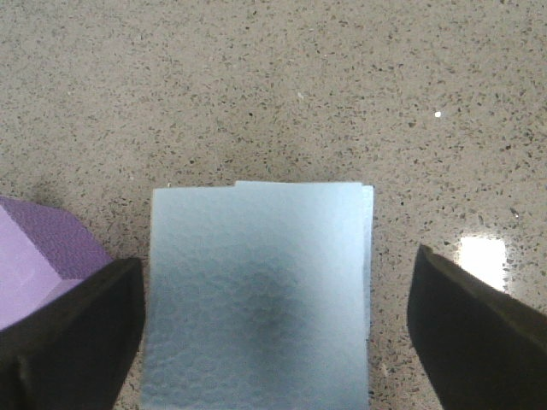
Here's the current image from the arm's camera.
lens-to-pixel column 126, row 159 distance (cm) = 26.3
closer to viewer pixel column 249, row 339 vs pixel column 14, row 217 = pixel column 249, row 339
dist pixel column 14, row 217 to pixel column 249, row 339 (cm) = 15.0
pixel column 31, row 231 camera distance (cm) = 20.4
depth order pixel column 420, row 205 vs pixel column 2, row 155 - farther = pixel column 2, row 155
